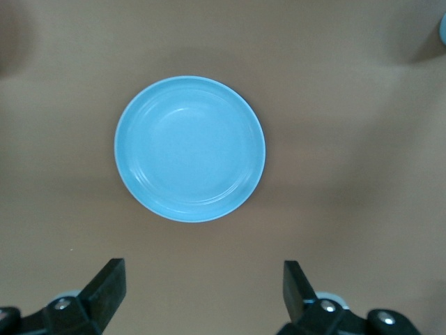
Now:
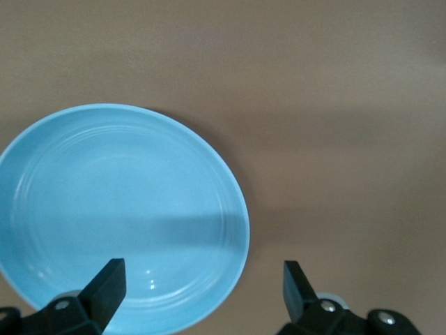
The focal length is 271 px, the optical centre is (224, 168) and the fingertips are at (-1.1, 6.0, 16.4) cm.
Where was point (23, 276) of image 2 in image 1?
[128, 177]
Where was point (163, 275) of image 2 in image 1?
[207, 186]
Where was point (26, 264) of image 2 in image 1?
[129, 169]
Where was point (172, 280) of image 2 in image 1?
[211, 189]
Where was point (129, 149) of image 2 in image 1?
[197, 104]
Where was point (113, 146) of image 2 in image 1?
[189, 102]
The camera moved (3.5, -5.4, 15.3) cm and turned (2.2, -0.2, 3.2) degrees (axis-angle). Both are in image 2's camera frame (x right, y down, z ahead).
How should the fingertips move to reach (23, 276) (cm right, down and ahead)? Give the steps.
In image 1: (128, 177)
Lens distortion: small
With the camera's turn undone = (128, 177) rotated by (-2.2, 0.2, -3.2) degrees = (130, 193)
Parallax in x = 130 - 23 = 107 px
Pixels from centre = 130 - 224 = -94 px
Depth = (focal length · move right - pixels from centre · move ahead) / parallax = (271 · 3.5 - (-94) · 15.3) / 107 = (948.5 - (-1438.2)) / 107 = 2386.7 / 107 = 22.3 cm
Right of the camera ≈ -16.8 cm
Down from the camera ≈ 9.0 cm
Offset = (right, down, depth) - fingertips = (-16.8, 9.0, 22.3) - (-1.1, 6.0, 16.4) = (-15.7, 3.0, 5.9) cm
Between the fingers? no
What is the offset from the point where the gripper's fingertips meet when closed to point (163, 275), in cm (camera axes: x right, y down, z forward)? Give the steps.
In image 1: (207, 186)
Lens distortion: small
With the camera's turn undone = (207, 186) rotated by (-2.2, 0.2, -3.2) degrees = (209, 197)
Parallax in y = 197 - 275 = -78 px
Pixels from centre = 197 - 168 = 29 px
Depth = (focal length · move down - pixels from centre · move ahead) / parallax = (271 · (-5.4) - 29 · 15.3) / (-78) = (-1463.4 - 443.7) / (-78) = -1907.1 / (-78) = 24.4 cm
Right of the camera = (x - centre x) · depth / focal length = (163 - 224) · 24.4 / 271 = -5.5 cm
Down from the camera = (y - centre y) · depth / focal length = (275 - 168) · 24.4 / 271 = 9.6 cm
Offset = (right, down, depth) - fingertips = (-5.5, 9.6, 24.4) - (-1.1, 6.0, 16.4) = (-4.4, 3.6, 8.0) cm
Between the fingers? no
